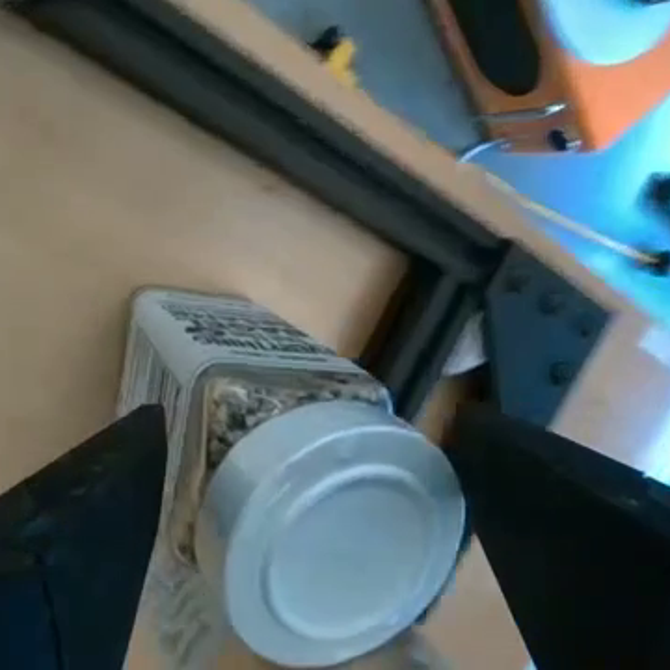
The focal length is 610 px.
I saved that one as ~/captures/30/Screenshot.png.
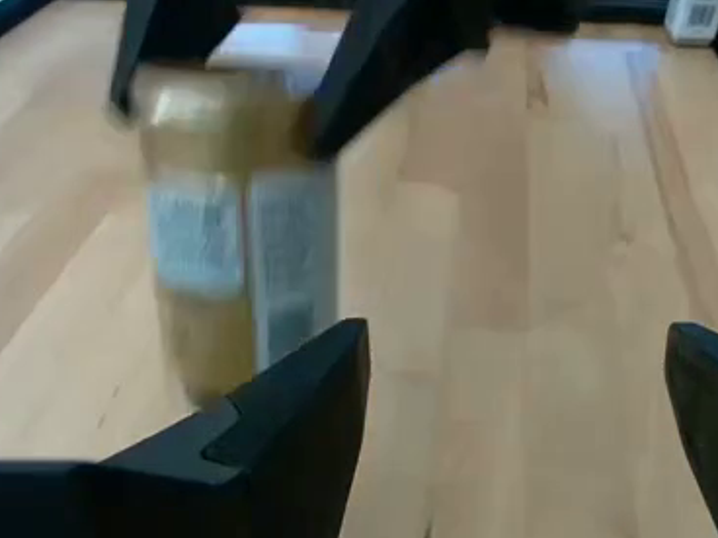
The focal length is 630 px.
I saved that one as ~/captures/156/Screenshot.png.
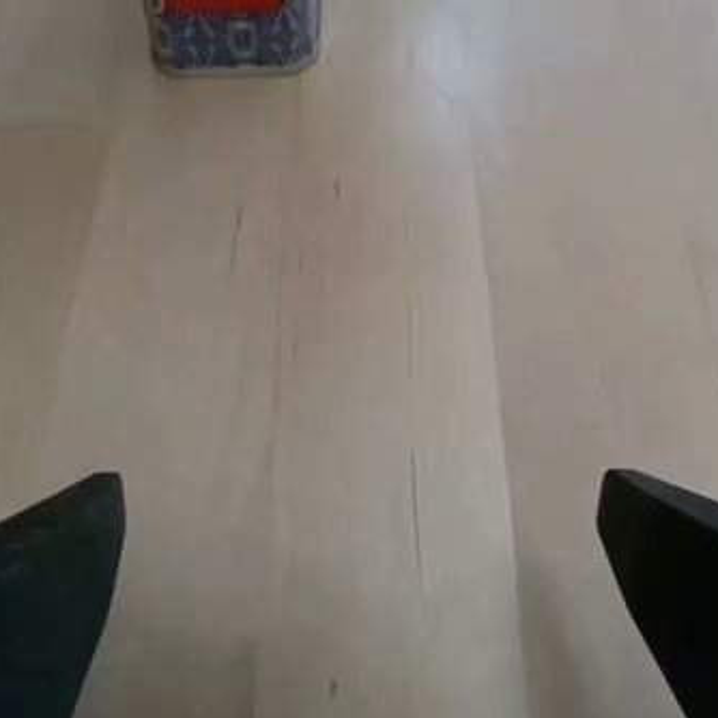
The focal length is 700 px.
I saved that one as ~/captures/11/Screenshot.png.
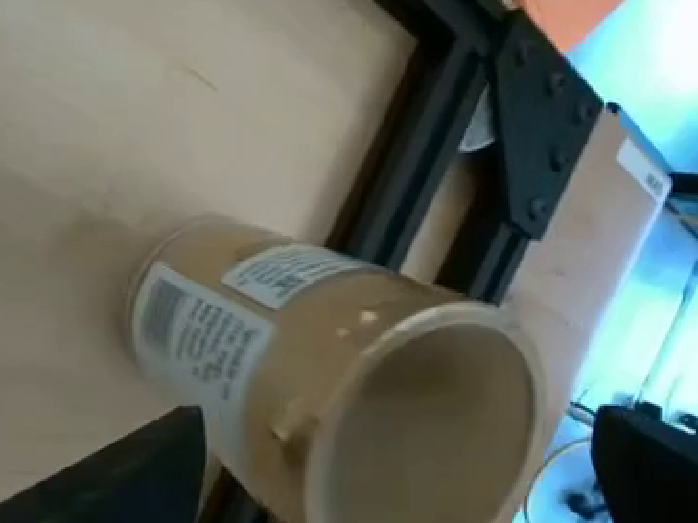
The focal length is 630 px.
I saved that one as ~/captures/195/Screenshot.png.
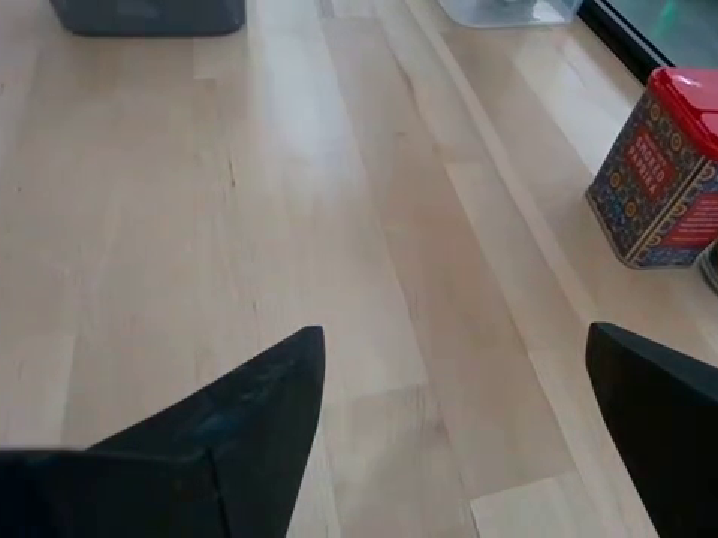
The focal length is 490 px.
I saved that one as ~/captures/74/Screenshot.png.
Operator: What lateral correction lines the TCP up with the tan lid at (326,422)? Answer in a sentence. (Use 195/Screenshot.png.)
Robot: The lateral move that lines the hand up with the tan lid at (326,422) is 1.3 cm left.
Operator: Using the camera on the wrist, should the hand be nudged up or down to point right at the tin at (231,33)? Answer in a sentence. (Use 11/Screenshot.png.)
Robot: In the gripper's camera frame, the direction toward the tin at (231,33) is up.
